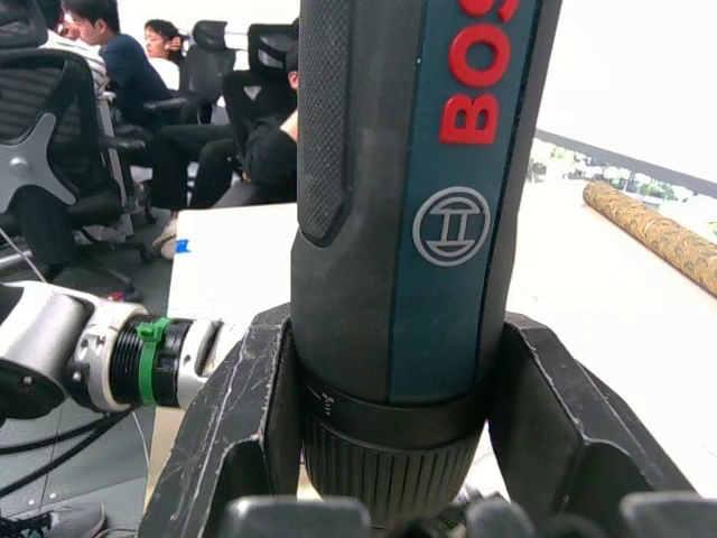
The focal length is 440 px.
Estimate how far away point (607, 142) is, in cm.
96.8
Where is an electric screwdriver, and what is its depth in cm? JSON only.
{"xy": [419, 90], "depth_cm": 5.6}
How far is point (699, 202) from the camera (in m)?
0.821
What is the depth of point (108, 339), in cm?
23.7
